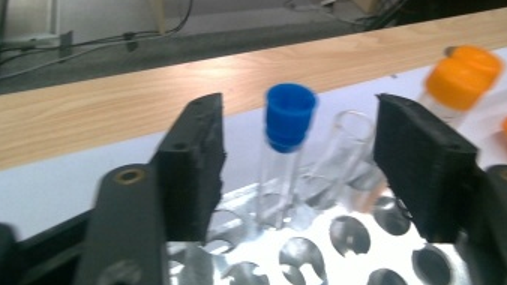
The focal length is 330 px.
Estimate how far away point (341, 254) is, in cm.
18.2
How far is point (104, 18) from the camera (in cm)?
156.4
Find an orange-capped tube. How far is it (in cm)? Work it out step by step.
Location: (461, 80)
Edges: (440, 63), (479, 98)
Size in pixels = sqrt((479 - 440)^2 + (98 - 63)^2) = 52 px
Real size ≈ 1.9 cm
Distance from the camera = focal length * real size / size in pixels = 330 * 1.9 / 52 = 12.1 cm
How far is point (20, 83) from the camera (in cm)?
120.1
